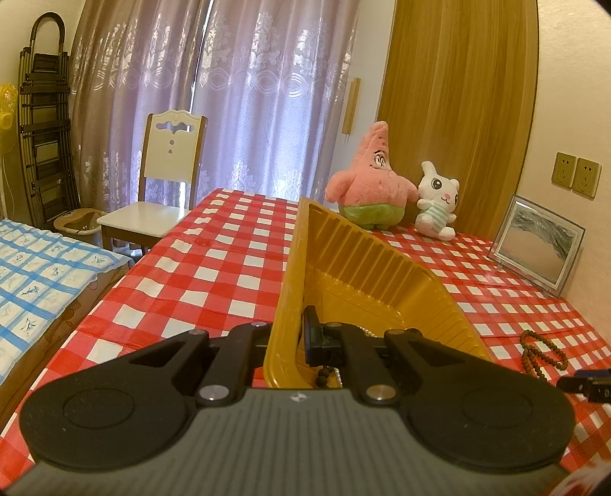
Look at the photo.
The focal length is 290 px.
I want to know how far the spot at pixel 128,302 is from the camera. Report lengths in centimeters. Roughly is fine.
roughly 26 centimeters
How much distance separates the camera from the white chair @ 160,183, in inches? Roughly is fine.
roughly 59 inches
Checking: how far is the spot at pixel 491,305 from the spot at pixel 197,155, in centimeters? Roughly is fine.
roughly 143 centimeters
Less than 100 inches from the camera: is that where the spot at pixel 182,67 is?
yes
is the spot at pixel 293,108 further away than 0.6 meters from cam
yes
